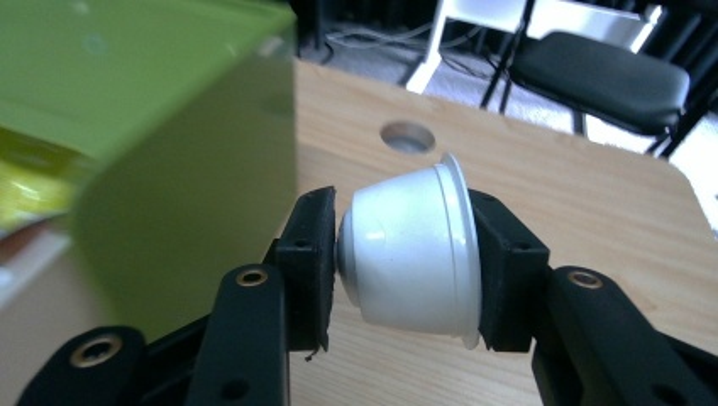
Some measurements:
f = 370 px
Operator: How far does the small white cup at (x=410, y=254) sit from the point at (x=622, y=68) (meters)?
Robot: Just about 1.115 m.
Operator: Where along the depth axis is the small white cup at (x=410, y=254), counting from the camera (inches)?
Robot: 3.1 in from the camera.
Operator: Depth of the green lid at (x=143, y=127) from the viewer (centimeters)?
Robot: 10.1 cm, roughly.
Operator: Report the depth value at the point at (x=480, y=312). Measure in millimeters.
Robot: 80 mm from the camera.
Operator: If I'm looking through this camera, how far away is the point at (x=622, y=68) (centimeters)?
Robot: I'd estimate 91.6 cm.
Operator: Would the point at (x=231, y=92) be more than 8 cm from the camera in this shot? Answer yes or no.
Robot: Yes.
